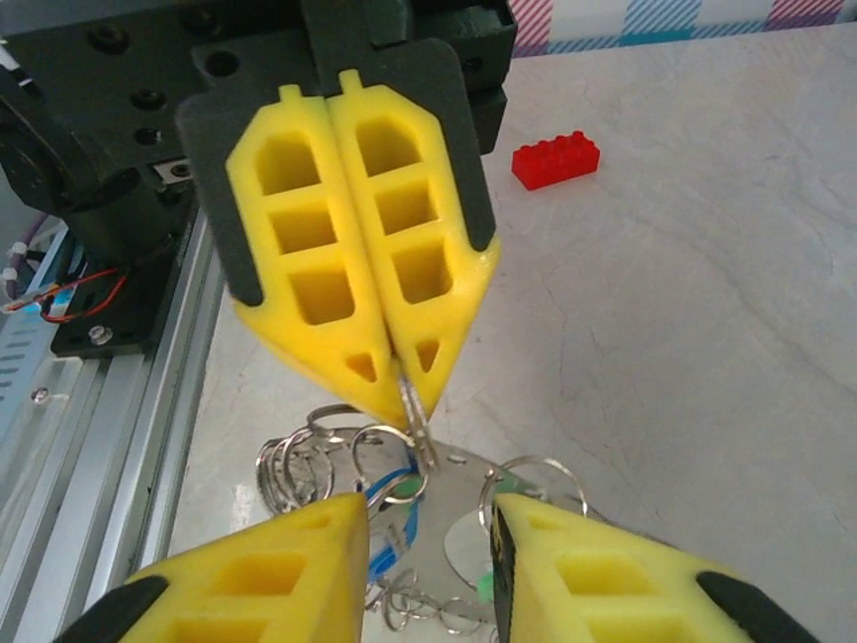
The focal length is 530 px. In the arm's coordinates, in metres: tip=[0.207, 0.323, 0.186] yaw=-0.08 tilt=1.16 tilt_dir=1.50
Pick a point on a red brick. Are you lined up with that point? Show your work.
Red brick: at (556, 161)
Going straight down, the gripper lands: below the picture
Error right in the picture: about 0.099 m
Error up in the picture: about 0.335 m
Picture right, in the arm's axes = (cos(yaw), sin(yaw)) = (cos(-0.08), sin(-0.08)) = (0.997, -0.080)
Picture up, in the arm's axes = (-sin(yaw), cos(yaw)) = (0.080, 0.997)
Move = error right * picture right + error up * picture up = 0.099 * (0.997, -0.080) + 0.335 * (0.080, 0.997) = (0.126, 0.326) m
Target = tip + move = (0.207, 0.323) + (0.126, 0.326) = (0.333, 0.649) m
Distance to move = sqrt(0.126^2 + 0.326^2) = 0.350 m
Lined up (within 0.02 m)? 0.350 >= 0.02, so no
